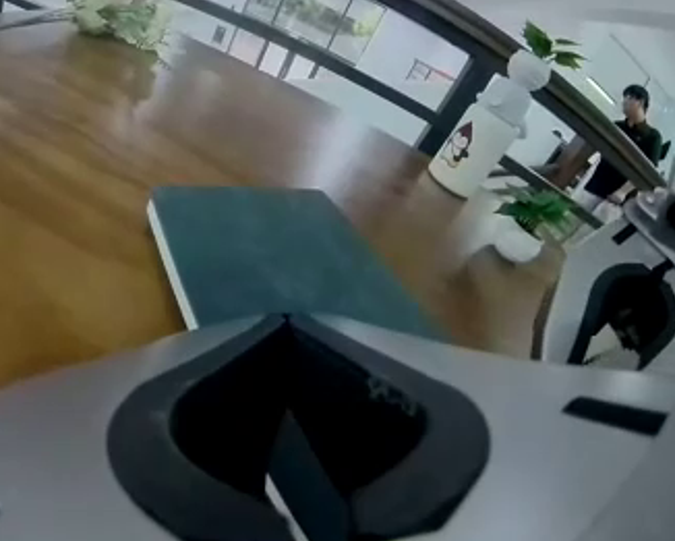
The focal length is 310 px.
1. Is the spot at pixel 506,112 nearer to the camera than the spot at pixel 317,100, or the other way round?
The spot at pixel 506,112.
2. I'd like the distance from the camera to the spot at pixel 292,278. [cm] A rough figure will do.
16 cm.
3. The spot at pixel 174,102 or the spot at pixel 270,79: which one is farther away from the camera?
The spot at pixel 270,79.
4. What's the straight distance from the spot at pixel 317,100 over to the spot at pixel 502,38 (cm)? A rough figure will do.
42 cm.
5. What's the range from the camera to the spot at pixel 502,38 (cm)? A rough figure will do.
49 cm.
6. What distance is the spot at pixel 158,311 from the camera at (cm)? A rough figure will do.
13 cm.
